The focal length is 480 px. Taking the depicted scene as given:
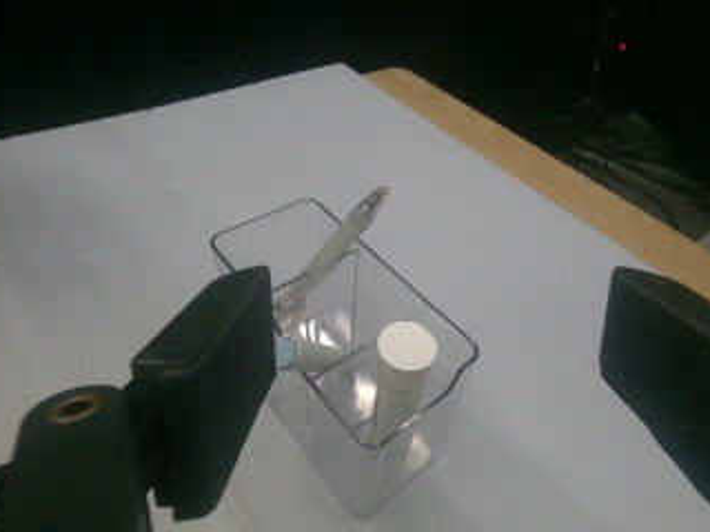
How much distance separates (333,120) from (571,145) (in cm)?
163.4

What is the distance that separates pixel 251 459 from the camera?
26.5 cm

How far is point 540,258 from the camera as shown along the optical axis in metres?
0.392

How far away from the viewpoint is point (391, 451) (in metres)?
0.195

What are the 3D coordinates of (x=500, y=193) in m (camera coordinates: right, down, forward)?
(0.139, -0.069, 0.452)

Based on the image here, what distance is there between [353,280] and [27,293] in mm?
234

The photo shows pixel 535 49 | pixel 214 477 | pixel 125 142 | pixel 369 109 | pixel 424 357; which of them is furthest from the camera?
pixel 535 49

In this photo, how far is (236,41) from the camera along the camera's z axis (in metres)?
0.979

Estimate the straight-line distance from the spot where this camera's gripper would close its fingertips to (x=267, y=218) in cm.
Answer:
15.6

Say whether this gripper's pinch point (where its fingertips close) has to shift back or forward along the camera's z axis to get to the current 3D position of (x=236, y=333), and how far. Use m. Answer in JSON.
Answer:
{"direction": "back", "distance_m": 0.036}

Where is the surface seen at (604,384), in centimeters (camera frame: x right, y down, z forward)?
(16.5, 7.9, 30.8)

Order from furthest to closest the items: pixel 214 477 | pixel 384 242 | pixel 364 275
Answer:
pixel 384 242, pixel 364 275, pixel 214 477

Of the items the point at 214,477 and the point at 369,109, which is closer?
the point at 214,477

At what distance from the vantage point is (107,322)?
0.325 metres

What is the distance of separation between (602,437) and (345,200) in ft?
0.892

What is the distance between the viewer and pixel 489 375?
12.17 inches

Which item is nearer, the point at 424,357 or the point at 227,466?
the point at 227,466

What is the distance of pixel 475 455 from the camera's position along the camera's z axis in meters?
0.271

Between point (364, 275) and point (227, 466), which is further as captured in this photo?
point (364, 275)

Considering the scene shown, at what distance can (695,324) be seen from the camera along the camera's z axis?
0.068 metres

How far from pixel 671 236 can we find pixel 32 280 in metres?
0.541

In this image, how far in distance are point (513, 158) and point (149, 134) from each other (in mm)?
382

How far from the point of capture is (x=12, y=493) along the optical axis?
4.8 cm

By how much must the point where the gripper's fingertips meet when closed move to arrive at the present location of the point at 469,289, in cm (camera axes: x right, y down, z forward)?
(7.1, 1.1, 25.2)

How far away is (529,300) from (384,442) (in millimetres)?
215

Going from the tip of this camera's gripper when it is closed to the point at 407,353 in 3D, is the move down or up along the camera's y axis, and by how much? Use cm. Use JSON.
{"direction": "down", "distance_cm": 3.2}

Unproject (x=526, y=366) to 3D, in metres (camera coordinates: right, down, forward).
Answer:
(0.115, 0.067, 0.315)
